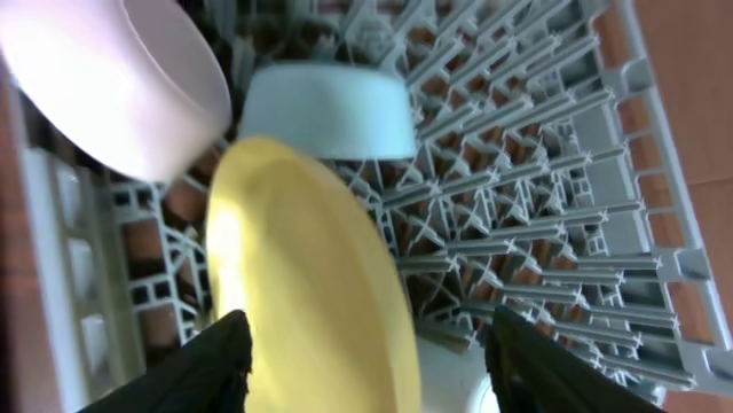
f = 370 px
Can you estimate how wide the blue bowl at pixel (326, 114) actually is? It's about 5.5 cm across.
What is the distance between the camera and the blue bowl at pixel (326, 114)? I'd say 19.9 cm.
How long is the blue bowl at pixel (326, 114) in reality? It's 10.1 cm long.
The white bowl at pixel (109, 85) — depth? Looks like 16.2 cm.
